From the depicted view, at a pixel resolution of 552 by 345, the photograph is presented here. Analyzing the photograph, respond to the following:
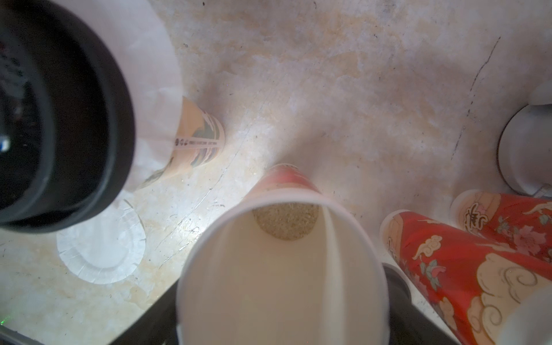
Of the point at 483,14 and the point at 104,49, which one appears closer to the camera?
the point at 104,49

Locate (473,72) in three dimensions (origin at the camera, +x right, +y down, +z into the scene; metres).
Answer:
(0.240, -0.111, 0.237)

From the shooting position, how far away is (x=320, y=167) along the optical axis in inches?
9.89

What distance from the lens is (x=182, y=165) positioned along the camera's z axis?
14.8 cm

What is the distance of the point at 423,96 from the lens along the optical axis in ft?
0.789

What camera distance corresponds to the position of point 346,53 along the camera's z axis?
0.237 metres

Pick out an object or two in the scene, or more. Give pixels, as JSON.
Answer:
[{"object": "open red milk tea cup", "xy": [254, 268]}]

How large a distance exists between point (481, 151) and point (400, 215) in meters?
0.132

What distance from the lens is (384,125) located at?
24.5 cm

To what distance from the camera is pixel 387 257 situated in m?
0.262

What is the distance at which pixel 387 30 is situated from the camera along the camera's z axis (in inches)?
9.20

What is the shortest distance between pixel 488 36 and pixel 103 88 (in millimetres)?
377

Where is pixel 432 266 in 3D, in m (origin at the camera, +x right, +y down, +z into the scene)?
(0.128, 0.075, 0.160)

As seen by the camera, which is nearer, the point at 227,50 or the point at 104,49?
the point at 104,49

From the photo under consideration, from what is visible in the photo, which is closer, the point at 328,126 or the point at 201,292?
the point at 201,292

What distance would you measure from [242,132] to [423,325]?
0.227m

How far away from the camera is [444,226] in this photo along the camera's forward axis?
7.29 inches

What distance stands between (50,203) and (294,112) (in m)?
0.218
